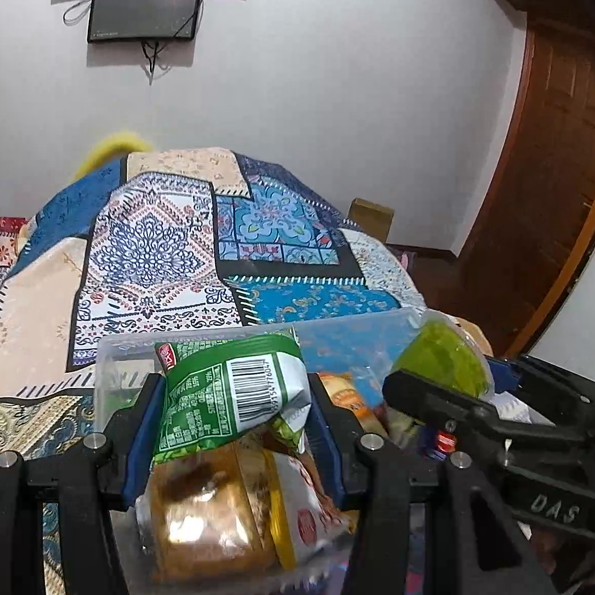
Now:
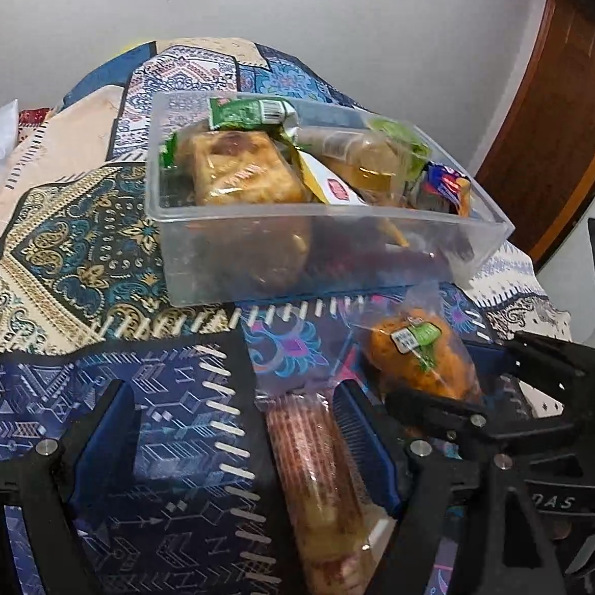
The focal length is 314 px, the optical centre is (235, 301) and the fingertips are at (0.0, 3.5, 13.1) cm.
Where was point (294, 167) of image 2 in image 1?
[262, 503]
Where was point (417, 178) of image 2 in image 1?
[407, 430]
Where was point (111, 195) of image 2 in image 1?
[73, 442]
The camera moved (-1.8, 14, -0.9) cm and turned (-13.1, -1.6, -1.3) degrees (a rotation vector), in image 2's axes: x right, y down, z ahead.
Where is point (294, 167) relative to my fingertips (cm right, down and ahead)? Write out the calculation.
Same point in image 1: (262, 503)
Lens distortion: too large to triangulate
Depth by eye ~ 16.4 cm
Right of the camera ~ 3.3 cm
Down from the camera ~ -7.6 cm
Offset = (right, down, depth) - fingertips = (3.3, -7.6, 16.4) - (0.0, 3.5, 13.1) = (3.3, -11.1, 3.3) cm
Between the fingers? no
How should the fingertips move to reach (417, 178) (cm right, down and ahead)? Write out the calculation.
Same point in image 1: (407, 430)
Lens distortion: too large to triangulate
Depth by eye ~ 18.1 cm
Right of the camera ~ 12.8 cm
Down from the camera ~ -8.6 cm
Offset = (right, down, depth) - fingertips = (12.8, -8.6, 18.1) - (0.0, 3.5, 13.1) = (12.8, -12.1, 5.0) cm
Between the fingers? no
